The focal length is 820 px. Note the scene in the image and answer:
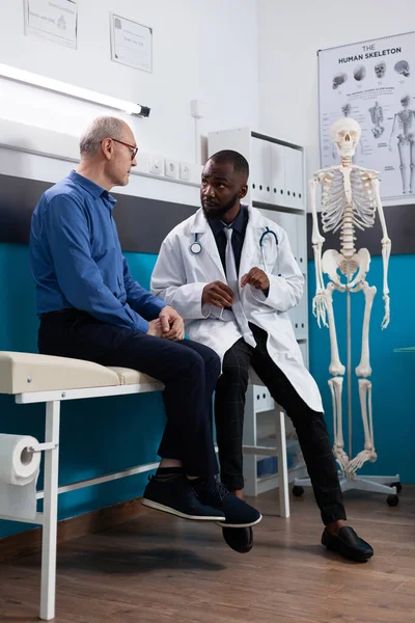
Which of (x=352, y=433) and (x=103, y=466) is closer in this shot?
(x=103, y=466)

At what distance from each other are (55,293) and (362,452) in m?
1.65

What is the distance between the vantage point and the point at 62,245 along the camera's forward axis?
2387mm

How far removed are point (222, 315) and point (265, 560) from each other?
2.85 ft

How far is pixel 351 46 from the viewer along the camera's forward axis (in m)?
3.90

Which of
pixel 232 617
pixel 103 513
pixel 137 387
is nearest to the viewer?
pixel 232 617

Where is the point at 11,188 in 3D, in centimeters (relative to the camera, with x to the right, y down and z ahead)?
(-63, -39, 262)

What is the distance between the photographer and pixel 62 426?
9.17 ft

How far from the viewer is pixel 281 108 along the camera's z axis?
162 inches

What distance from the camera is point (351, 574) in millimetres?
2385

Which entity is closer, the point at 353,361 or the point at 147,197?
the point at 147,197

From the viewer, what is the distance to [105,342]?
2.44m

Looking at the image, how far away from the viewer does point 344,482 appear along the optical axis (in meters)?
3.53

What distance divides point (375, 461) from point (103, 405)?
1459 millimetres

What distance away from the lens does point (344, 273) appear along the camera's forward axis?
3.61m

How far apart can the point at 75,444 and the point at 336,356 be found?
125cm

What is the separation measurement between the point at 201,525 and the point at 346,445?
42.5 inches

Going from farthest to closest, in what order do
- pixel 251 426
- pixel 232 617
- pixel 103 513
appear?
pixel 251 426 → pixel 103 513 → pixel 232 617

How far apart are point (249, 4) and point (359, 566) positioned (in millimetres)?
2849

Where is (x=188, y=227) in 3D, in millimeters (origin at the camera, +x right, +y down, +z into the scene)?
(-73, -316, 3092)

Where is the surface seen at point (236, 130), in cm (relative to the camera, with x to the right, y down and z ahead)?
(13, -80, 363)

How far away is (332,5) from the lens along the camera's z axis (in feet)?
13.0

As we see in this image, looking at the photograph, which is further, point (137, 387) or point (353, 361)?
point (353, 361)
